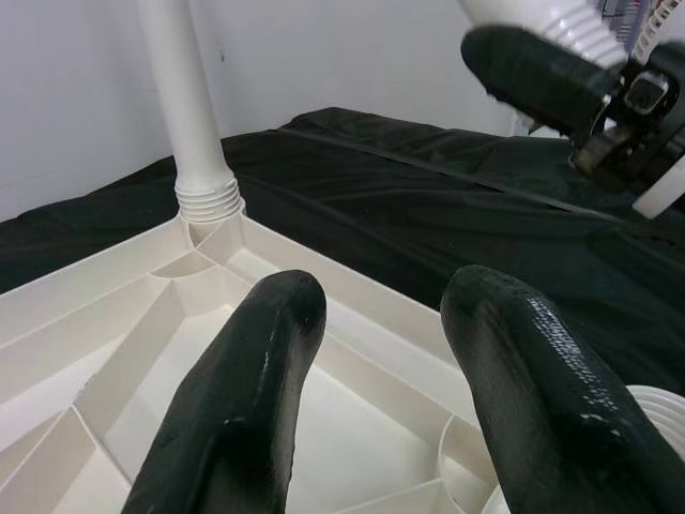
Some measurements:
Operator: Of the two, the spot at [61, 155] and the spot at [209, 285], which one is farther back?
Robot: The spot at [61, 155].
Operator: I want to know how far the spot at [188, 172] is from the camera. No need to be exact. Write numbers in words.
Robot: Thirty-four centimetres.
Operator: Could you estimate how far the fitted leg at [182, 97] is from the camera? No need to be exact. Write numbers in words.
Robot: Thirty-one centimetres.
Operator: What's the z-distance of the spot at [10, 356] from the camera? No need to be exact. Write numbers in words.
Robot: Twenty-seven centimetres.
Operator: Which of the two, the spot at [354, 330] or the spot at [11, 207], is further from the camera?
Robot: The spot at [11, 207].
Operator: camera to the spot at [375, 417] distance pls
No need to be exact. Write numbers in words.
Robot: Twenty-seven centimetres.
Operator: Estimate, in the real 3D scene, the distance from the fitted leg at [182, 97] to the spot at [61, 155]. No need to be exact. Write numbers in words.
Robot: Twenty-eight centimetres.
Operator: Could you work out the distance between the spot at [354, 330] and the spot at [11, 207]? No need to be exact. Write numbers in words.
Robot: Forty-two centimetres.
